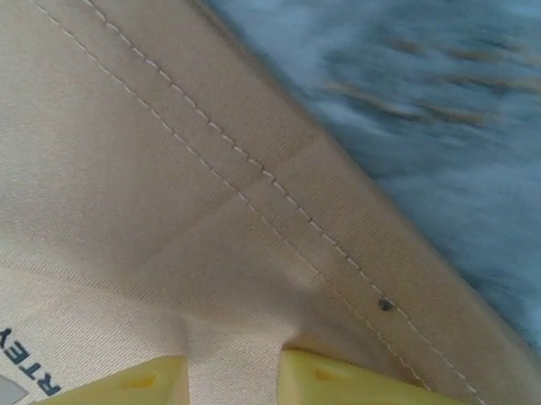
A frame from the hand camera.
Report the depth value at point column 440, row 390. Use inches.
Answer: 3.3 inches
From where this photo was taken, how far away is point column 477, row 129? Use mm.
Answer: 71 millimetres
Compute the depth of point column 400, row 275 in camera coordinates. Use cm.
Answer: 7.9 centimetres
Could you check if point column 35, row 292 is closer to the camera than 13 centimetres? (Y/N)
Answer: Y
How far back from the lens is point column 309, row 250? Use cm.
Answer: 8.2 centimetres
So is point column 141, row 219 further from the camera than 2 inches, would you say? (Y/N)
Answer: Y
